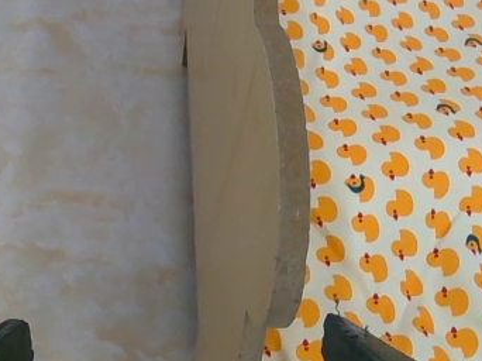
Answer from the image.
[INFO] gripper approach offset of the fabric at column 453, row 44: 260 millimetres
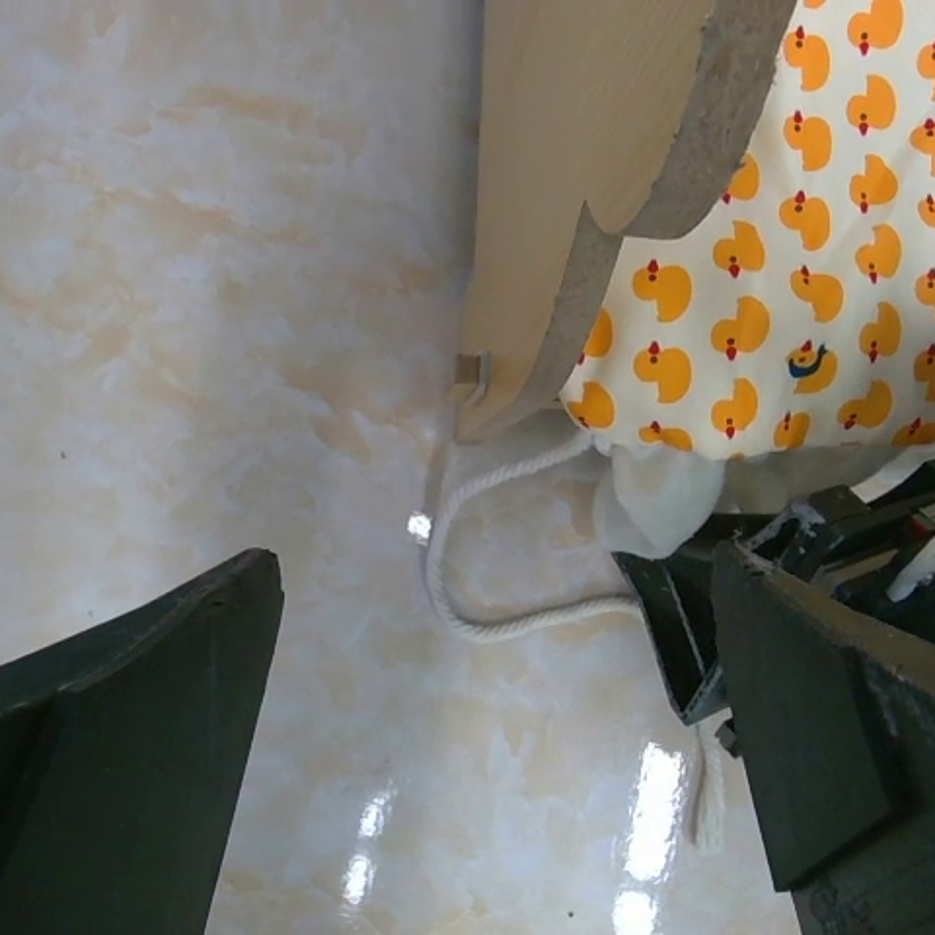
[INFO] gripper approach offset of the duck-print bedspread at column 912, row 199: 117 millimetres
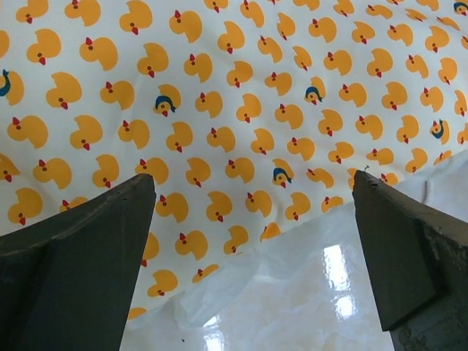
[INFO] gripper approach offset of the bedspread at column 248, row 64: 74 millimetres
